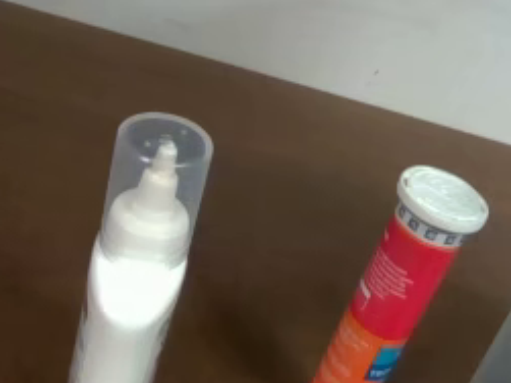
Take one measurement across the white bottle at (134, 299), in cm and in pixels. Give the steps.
Physical size ≈ 2.6 cm
Endpoints: (88, 289), (171, 307)
Apparent size = √((171 − 88)² + (307 − 289)²) = 85 px
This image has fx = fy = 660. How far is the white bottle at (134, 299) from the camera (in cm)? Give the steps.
Distance = focal length × physical size / apparent size = 660 × 2.6 / 85 = 20.2 cm
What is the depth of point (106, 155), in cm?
43.4
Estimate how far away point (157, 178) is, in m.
0.197
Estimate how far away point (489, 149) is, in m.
0.648
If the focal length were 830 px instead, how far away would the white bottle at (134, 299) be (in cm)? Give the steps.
Distance = focal length × physical size / apparent size = 830 × 2.6 / 85 = 25.4 cm
